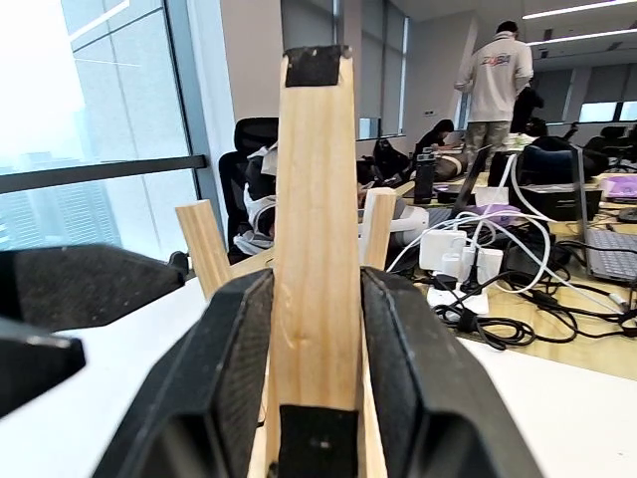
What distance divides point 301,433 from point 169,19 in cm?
203.1

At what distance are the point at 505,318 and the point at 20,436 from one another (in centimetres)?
61.8

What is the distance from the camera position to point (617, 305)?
0.485 metres

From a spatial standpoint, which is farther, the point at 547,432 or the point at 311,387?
the point at 547,432

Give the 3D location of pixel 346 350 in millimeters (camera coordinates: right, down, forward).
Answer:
(9, 28, 92)

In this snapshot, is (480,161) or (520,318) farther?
(480,161)

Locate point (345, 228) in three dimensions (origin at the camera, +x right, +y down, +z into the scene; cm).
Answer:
(0.9, -0.9, 10.0)

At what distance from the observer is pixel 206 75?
149.3 cm

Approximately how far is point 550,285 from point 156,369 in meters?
0.675

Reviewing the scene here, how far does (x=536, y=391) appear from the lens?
33.6 cm

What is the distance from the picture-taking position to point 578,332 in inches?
16.58

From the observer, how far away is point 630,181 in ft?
3.587

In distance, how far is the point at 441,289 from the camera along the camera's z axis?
0.517 m

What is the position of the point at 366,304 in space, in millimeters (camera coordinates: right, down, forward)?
(15, 14, 91)

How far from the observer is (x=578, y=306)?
0.494 meters

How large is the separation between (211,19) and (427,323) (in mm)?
1793

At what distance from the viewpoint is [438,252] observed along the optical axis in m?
0.565

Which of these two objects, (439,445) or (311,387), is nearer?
(439,445)

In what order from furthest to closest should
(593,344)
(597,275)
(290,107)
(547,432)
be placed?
1. (597,275)
2. (593,344)
3. (547,432)
4. (290,107)

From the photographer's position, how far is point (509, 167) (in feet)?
1.626

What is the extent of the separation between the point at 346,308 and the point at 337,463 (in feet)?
0.141

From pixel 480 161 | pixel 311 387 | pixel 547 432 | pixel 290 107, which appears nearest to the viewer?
pixel 311 387

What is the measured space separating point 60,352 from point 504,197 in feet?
3.458
